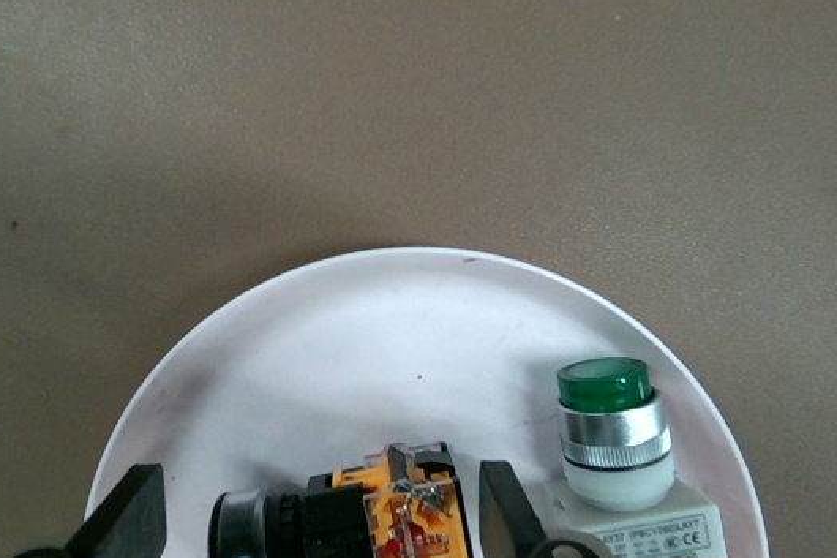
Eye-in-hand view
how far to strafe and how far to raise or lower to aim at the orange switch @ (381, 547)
right: 15 mm and down: 9 mm
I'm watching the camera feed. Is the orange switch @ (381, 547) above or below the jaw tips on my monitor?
below
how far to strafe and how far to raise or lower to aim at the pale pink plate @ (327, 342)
right: 0 mm and up: 34 mm
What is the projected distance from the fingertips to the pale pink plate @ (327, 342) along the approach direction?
18 mm
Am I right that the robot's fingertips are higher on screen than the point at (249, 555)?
yes
